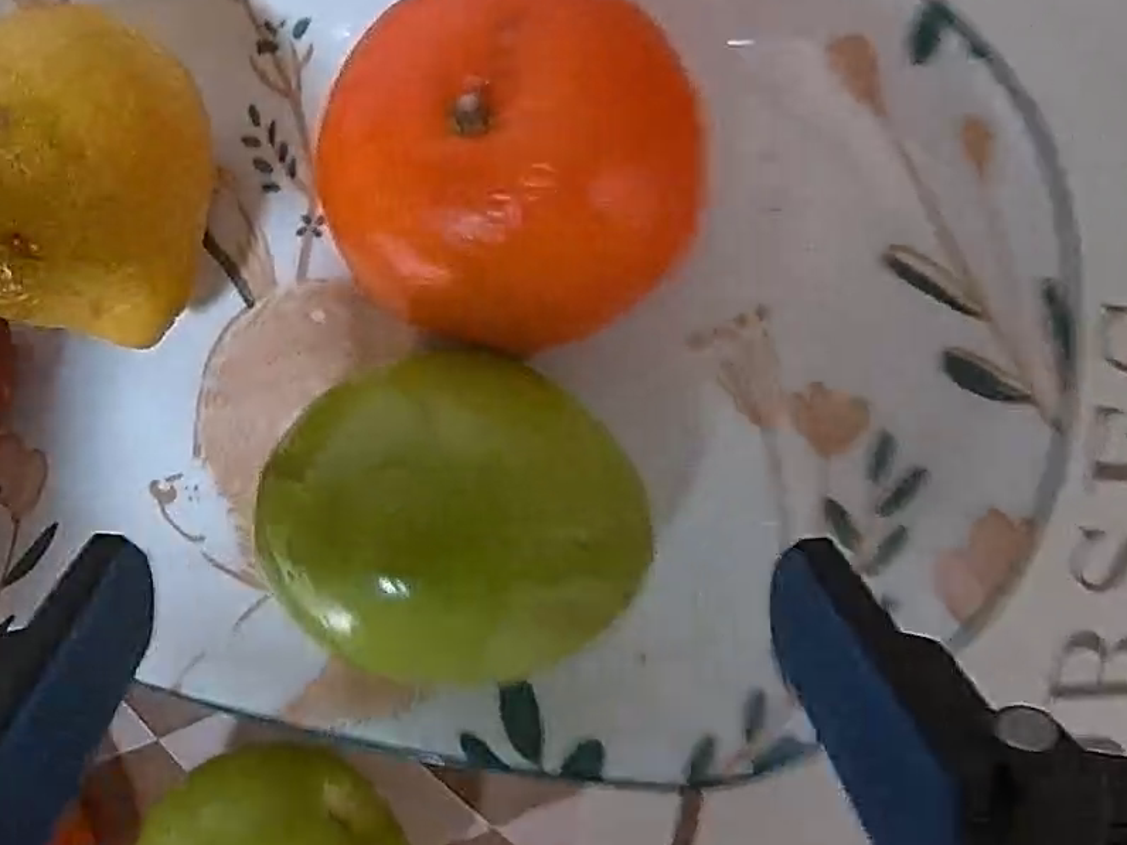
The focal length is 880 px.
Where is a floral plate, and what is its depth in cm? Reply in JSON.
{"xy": [854, 360], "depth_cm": 14.5}
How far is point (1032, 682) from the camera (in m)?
0.14
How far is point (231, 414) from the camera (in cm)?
17.6
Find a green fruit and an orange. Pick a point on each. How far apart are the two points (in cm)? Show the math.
Green fruit: at (452, 520), depth ~ 11.5 cm
Orange: at (507, 156), depth ~ 11.6 cm
Difference in the image plane ~ 4.9 cm
Depth difference = 11.6 - 11.5 = 0.1 cm
Straight-line distance = sqrt(difference in the image plane**2 + depth difference**2) = sqrt(4.9**2 + 0.1**2) = 4.9 cm
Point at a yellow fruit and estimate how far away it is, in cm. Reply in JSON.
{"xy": [58, 142], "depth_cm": 12.7}
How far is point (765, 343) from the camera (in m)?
0.15
